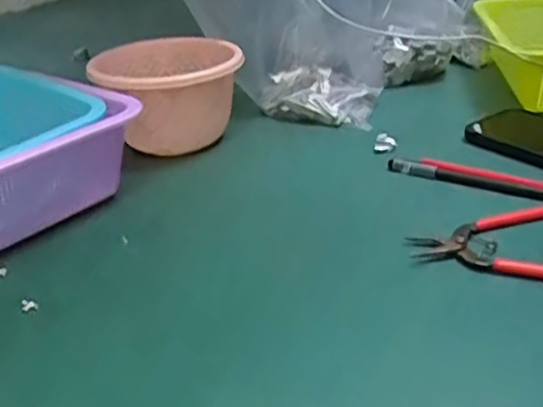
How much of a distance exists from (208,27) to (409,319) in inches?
15.74

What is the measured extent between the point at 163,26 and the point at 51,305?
0.584m

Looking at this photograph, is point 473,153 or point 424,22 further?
point 424,22

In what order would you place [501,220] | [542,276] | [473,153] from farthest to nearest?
[473,153], [501,220], [542,276]

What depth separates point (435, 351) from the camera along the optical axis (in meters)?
0.459

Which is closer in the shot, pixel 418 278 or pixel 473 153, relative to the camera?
pixel 418 278

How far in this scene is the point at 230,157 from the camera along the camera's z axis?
1.944 ft

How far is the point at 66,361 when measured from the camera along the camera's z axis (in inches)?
15.35

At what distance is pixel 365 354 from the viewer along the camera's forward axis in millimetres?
471

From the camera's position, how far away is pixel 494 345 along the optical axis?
44.6 cm

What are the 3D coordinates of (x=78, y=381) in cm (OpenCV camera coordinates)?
(-11.0, 10.2, 37.3)

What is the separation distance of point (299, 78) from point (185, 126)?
191 mm

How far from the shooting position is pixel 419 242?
46.7cm

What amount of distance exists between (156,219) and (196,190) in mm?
45

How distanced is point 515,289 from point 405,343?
0.087 m

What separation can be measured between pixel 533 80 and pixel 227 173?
1.140ft

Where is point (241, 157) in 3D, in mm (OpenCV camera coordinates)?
(-27, -42, 584)

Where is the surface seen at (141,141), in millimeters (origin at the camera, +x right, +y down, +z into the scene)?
(-128, -61, 636)

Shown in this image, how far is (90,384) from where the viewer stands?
369mm

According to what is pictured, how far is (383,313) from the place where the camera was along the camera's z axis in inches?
18.09

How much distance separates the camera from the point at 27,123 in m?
0.615

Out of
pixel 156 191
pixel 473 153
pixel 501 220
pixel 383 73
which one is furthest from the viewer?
pixel 383 73

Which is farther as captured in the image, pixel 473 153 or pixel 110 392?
pixel 473 153
